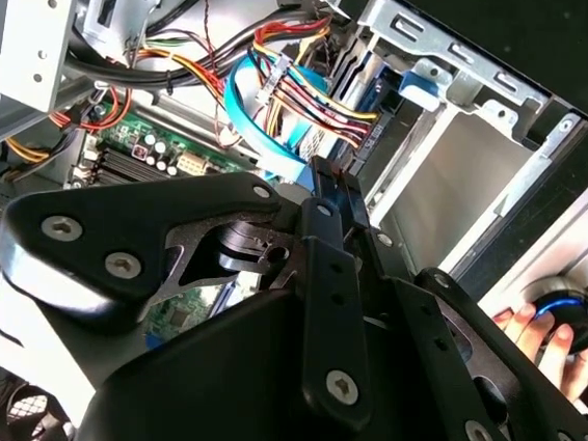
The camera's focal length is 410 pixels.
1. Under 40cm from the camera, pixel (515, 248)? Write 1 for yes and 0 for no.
1
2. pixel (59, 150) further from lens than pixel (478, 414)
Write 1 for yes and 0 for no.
1
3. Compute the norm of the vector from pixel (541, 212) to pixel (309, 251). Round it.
14cm
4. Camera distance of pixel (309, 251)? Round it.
9cm
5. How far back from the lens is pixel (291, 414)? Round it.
6cm
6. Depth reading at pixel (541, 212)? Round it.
18cm
